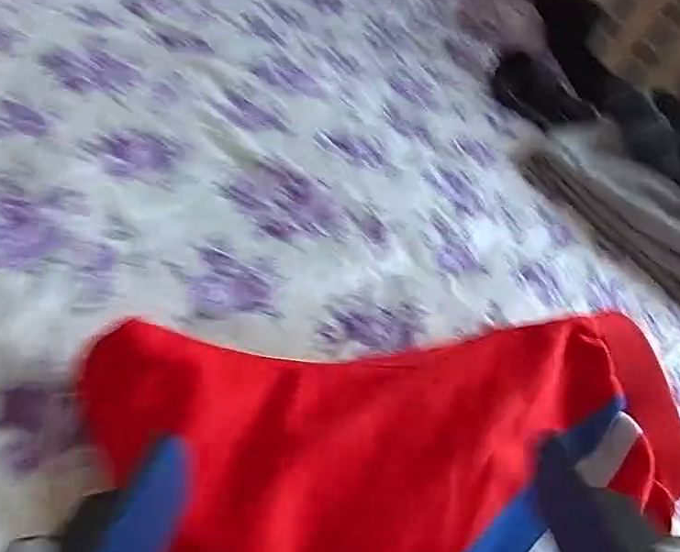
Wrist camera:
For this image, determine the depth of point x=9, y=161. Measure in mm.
approx. 243 mm
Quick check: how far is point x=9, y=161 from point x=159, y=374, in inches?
approx. 6.1 in
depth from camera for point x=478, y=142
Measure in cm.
approx. 51.7 cm
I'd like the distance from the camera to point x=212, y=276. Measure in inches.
approx. 10.1 in
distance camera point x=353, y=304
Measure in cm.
approx. 28.3 cm
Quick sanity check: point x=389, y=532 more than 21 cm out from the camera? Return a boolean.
false
